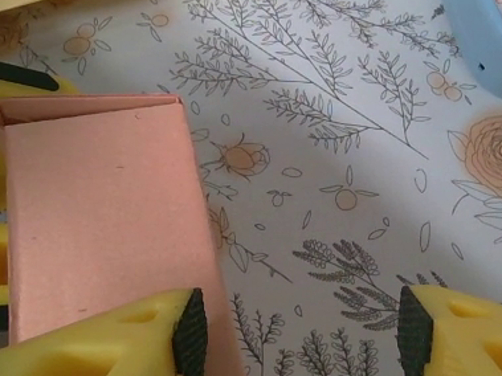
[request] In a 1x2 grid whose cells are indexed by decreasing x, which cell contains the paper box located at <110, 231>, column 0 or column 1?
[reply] column 1
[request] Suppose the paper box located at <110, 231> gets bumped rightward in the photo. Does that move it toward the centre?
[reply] yes
